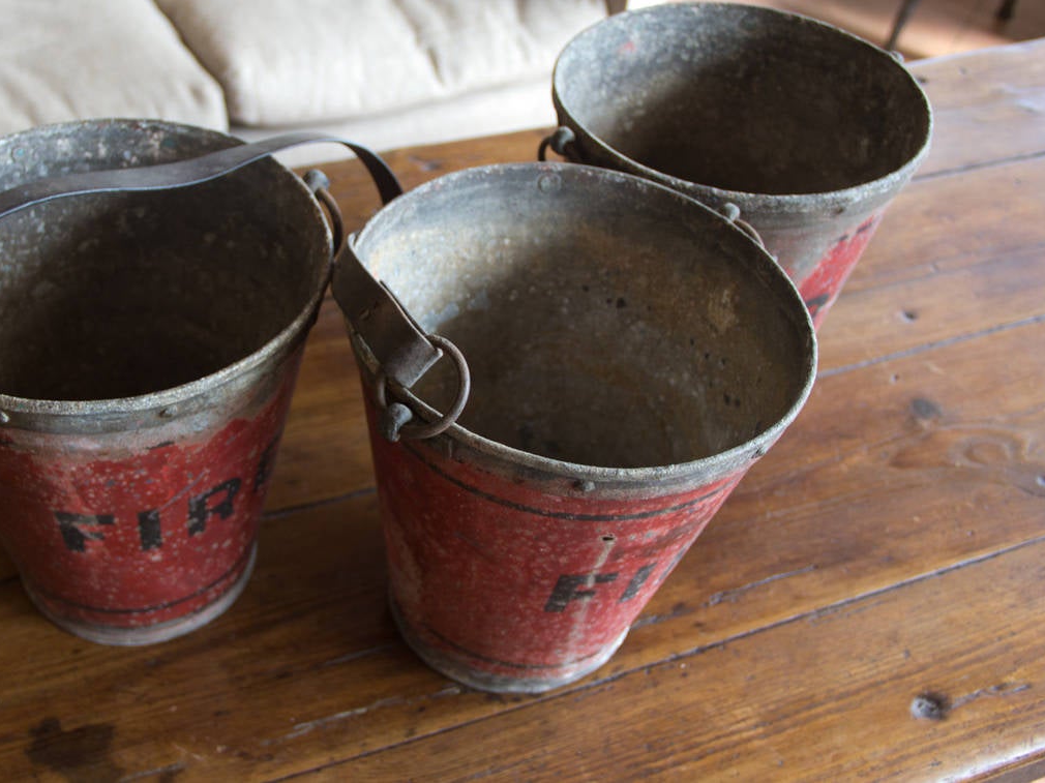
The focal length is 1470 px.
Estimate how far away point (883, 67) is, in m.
1.135
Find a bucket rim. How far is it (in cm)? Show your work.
Pixel: (601, 472)
Endpoints: (351, 245), (800, 409)
Size in pixels = √((800 - 351)² + (409 - 245)²) = 478 px
Physical size ≈ 26.4 cm
Distance from the camera = focal length × physical size / size in pixels = 1470 × 26.4 / 478 = 81.2 cm
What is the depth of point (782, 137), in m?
1.236
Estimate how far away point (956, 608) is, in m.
1.058
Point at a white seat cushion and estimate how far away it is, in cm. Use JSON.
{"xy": [350, 22], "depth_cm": 188.9}
